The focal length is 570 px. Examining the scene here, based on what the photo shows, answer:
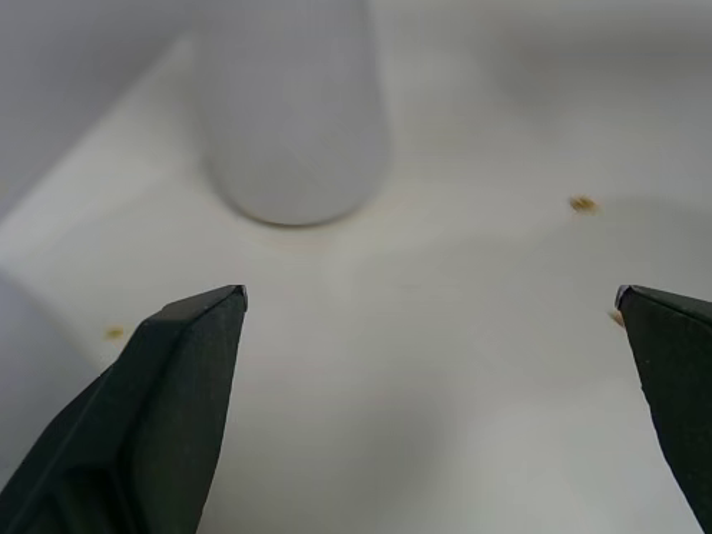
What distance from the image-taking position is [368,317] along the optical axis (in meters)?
0.229

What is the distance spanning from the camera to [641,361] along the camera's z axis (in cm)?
9.5

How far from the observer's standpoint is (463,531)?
0.174m

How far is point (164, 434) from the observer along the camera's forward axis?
68 mm

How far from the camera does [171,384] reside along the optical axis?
0.232 feet

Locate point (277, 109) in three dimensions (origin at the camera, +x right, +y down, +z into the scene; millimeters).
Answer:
(-30, -60, 216)

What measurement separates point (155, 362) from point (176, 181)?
0.753 ft

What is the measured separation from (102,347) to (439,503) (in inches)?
5.54

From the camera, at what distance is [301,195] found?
24.7 centimetres

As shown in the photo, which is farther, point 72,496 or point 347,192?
point 347,192

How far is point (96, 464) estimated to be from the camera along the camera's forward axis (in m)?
0.059

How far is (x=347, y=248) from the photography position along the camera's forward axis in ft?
0.827

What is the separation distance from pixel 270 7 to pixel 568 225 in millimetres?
157

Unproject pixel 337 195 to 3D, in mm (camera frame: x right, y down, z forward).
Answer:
(-8, -31, 250)

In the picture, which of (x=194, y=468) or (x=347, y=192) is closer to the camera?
(x=194, y=468)

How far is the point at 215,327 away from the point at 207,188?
8.07 inches

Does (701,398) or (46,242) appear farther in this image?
(46,242)

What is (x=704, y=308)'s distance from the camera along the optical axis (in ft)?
0.272

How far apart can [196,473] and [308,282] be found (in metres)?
0.166

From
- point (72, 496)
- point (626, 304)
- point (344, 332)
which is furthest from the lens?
point (344, 332)

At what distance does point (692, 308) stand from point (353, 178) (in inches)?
7.01

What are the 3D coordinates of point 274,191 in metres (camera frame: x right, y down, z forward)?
(-0.036, -0.033, 0.249)

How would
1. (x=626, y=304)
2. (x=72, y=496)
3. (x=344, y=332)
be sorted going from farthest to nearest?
1. (x=344, y=332)
2. (x=626, y=304)
3. (x=72, y=496)
